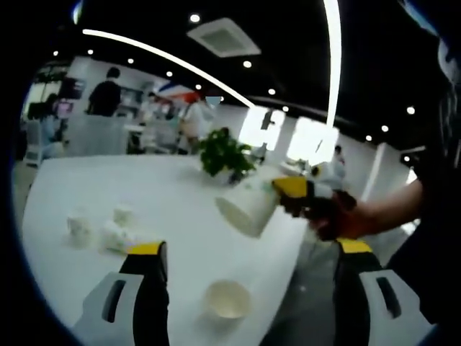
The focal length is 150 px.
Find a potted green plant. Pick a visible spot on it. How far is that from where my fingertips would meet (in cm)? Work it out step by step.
Where the fingertips would meet: pixel (243, 236), depth ≈ 12.4 cm
Potted green plant: pixel (221, 153), depth ≈ 78.7 cm
Forward = object depth − fingertip depth = 78.7 − 12.4 = 66.3 cm
Right of the fingertips ≈ -13.0 cm
Down from the fingertips ≈ -17.7 cm
Total distance = √(forward² + right² + down²) = √(66.3² + (-13.0)² + (-17.7)²) = 69.8 cm
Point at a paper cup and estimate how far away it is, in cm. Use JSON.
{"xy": [247, 205], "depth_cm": 16.8}
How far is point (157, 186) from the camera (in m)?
0.627
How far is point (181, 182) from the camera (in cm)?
77.3
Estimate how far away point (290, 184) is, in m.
0.194
